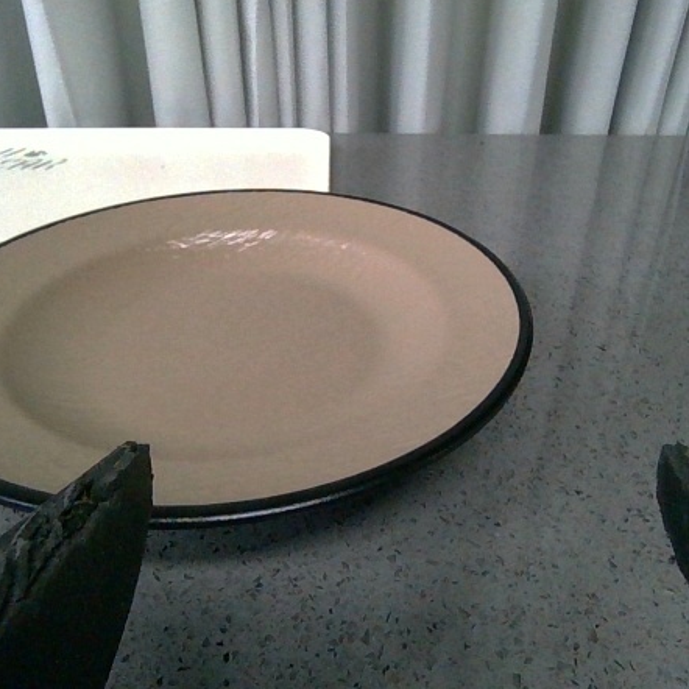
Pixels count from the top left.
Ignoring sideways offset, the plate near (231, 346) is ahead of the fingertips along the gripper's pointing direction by 0.149 m.
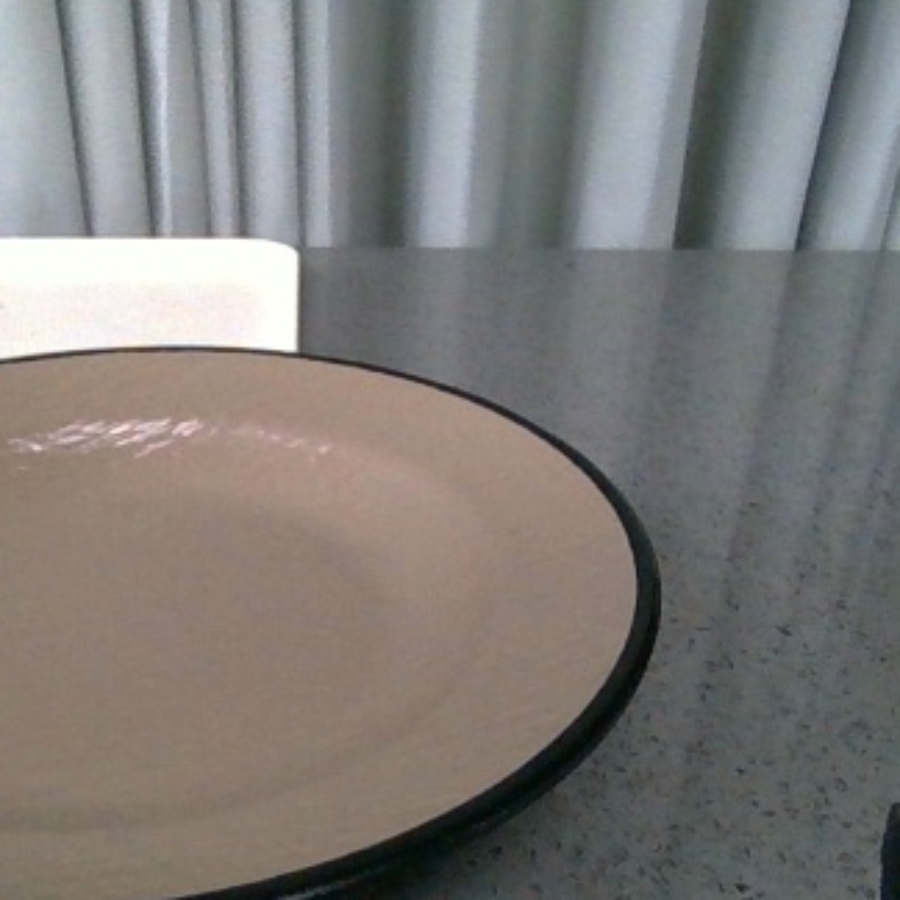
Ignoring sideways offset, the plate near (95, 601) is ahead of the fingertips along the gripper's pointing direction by 0.161 m.
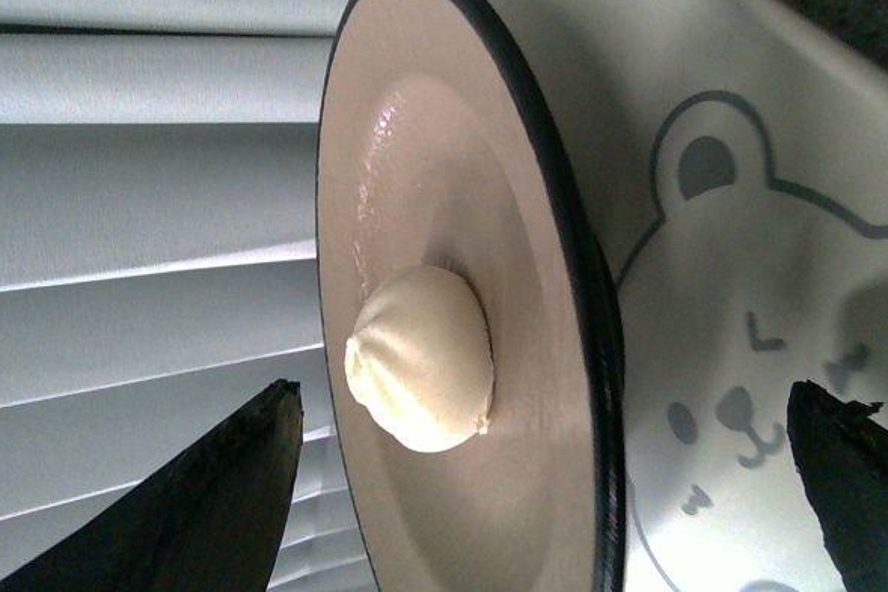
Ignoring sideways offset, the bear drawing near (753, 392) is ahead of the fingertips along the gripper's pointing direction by 0.017 m.
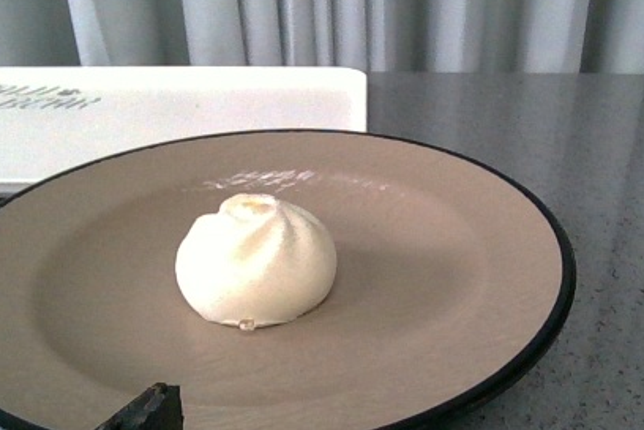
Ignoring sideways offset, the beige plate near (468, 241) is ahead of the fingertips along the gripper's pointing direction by 0.154 m.
